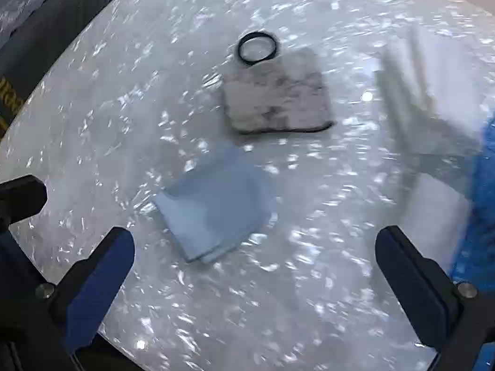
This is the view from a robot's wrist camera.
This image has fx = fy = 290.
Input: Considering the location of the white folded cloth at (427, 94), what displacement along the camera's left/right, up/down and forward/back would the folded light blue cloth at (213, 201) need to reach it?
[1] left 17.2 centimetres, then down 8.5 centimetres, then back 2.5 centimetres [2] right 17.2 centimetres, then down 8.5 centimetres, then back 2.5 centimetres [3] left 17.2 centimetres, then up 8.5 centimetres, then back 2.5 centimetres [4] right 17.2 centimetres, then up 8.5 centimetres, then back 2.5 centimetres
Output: 4
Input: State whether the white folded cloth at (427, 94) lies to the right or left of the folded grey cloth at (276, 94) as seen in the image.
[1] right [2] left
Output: 1
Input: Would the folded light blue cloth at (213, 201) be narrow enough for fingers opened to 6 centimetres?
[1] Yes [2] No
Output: 2
